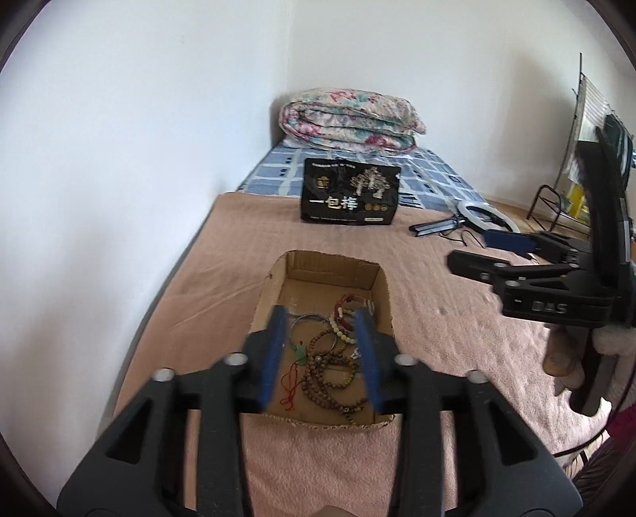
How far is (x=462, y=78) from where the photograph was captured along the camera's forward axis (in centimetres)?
118.7

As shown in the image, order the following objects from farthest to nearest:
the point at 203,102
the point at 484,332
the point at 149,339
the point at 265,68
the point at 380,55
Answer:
the point at 380,55 → the point at 265,68 → the point at 203,102 → the point at 484,332 → the point at 149,339

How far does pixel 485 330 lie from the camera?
1.169ft

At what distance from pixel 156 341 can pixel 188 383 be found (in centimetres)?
31.8

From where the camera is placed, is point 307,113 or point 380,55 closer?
point 307,113

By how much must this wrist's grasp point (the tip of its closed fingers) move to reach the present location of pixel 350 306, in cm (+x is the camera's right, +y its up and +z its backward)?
(5.1, -5.5, -25.8)

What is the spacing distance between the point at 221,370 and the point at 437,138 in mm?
1898

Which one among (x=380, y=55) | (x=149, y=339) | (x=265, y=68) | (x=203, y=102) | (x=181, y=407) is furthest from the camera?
(x=380, y=55)

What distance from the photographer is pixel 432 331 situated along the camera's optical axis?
36.0 cm

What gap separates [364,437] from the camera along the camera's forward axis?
23.2 centimetres

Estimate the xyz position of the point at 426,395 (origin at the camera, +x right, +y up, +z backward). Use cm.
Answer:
(3.3, -4.4, -6.0)

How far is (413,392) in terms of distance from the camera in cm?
6.2

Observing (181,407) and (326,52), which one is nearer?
(181,407)

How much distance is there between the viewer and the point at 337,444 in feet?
0.737

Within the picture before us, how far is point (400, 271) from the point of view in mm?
474

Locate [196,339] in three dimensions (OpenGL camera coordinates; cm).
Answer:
(-18.3, -13.1, -31.6)

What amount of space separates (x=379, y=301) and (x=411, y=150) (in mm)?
1078

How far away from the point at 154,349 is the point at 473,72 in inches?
84.39

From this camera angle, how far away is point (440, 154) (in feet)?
5.184

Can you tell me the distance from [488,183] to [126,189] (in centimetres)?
226.9

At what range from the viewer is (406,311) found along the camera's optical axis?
0.393 meters

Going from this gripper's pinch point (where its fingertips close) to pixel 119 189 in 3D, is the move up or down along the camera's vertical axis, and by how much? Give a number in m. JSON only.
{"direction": "up", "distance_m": 0.124}

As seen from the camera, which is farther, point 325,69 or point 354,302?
point 325,69

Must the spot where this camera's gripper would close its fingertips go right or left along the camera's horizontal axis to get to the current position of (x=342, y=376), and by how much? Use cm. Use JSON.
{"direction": "right", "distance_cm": 3.1}

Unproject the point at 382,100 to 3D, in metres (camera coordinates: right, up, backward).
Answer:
(0.307, 0.731, -1.006)

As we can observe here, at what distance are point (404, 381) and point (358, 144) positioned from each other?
123.4 cm

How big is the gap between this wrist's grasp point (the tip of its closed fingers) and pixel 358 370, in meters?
0.219
